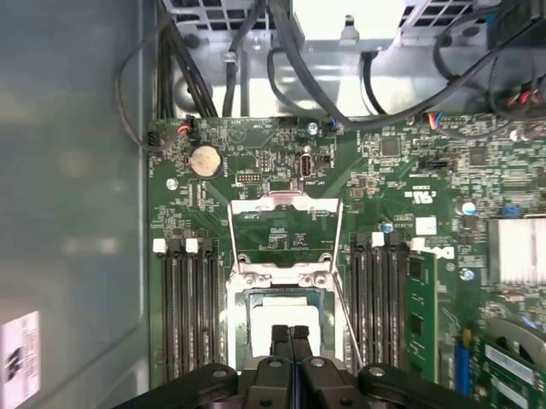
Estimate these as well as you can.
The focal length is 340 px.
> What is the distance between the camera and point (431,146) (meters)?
0.224 m, roughly.
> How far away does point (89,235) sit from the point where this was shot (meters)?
Roughly 0.158 m from the viewpoint.
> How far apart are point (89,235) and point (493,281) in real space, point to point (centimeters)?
24.1 cm
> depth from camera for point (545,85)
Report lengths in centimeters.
Maybe 21.3 cm.
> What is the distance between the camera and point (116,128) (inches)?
Somewhere near 7.4 in.
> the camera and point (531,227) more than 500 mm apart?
nope
